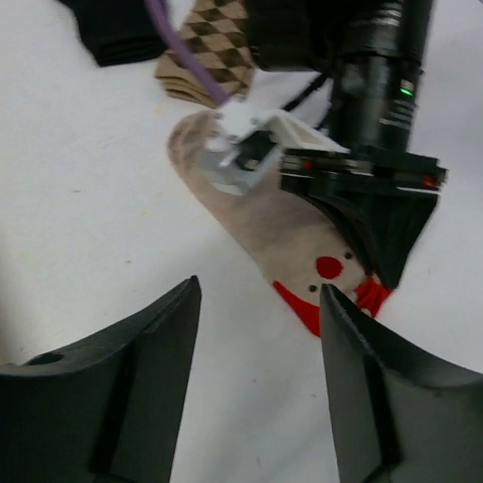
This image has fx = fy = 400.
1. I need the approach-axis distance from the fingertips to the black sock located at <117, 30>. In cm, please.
Approx. 31.1 cm
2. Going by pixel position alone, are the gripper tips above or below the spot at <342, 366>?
Above
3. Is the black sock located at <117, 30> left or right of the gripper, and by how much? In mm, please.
149 mm left
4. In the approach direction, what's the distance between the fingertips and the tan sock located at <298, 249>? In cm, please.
Approx. 11.5 cm
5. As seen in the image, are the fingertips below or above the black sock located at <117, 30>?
Below
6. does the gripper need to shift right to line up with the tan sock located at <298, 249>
Yes
